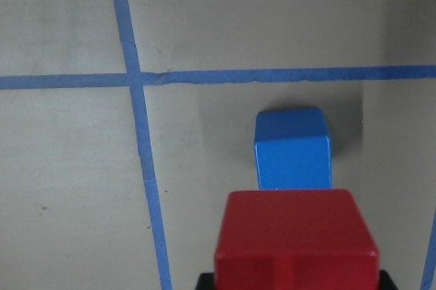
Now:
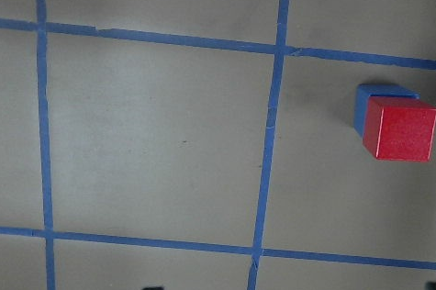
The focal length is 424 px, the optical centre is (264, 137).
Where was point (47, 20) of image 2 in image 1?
out of view
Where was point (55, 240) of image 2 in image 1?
out of view
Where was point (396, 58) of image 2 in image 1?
[305, 70]
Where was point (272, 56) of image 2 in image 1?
[126, 89]
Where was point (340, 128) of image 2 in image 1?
[244, 172]
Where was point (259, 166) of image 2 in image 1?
[147, 227]
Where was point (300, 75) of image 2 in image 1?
[172, 110]
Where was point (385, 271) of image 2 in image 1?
out of view
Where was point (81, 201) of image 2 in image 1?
out of view
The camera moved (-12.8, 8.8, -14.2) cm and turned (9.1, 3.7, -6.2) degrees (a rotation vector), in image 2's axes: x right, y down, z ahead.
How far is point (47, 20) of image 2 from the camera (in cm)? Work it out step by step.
In image 1: out of view, so can't triangulate
Estimated depth ≈ 43.3 cm
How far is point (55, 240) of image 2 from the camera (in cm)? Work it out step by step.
In image 1: out of view, so can't triangulate
Estimated depth ≈ 50.3 cm
